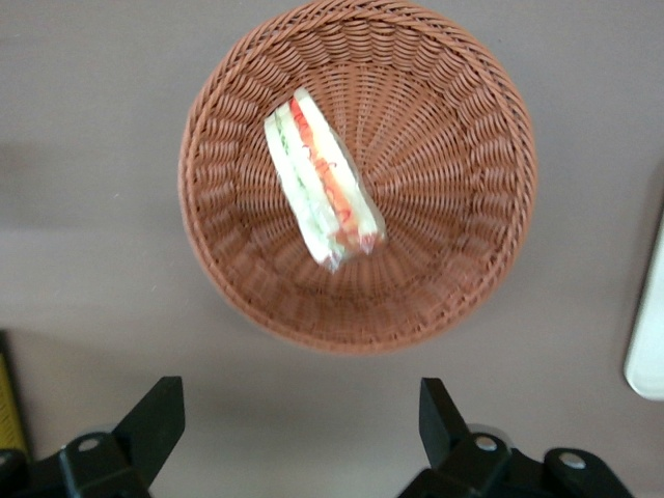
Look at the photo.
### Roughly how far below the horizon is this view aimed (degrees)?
74

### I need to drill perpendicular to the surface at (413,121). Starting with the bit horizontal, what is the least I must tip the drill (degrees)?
87

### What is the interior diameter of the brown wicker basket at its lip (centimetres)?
27.1

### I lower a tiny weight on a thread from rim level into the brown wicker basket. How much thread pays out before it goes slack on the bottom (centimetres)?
4.5

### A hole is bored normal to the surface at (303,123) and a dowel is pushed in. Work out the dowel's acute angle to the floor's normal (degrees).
46

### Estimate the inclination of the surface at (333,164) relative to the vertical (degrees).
51

